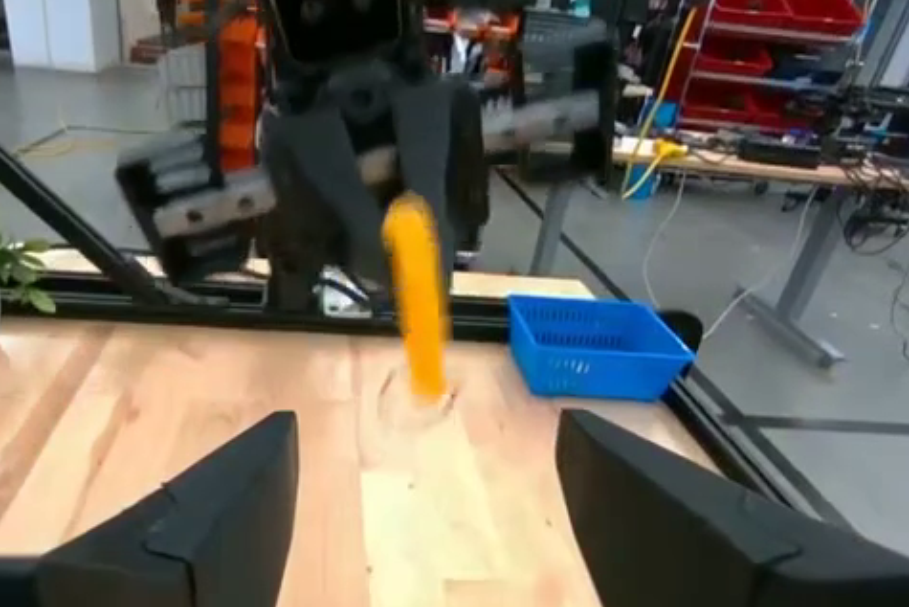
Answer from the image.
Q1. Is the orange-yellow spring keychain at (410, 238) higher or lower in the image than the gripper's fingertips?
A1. higher

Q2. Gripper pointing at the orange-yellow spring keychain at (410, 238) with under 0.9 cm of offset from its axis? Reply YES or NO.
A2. NO

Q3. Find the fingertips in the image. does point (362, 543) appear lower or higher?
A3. lower

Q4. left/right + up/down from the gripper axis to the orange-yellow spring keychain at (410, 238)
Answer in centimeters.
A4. right 0.1 / up 2.1

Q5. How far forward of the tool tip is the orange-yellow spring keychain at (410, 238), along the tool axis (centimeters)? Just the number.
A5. 6.1

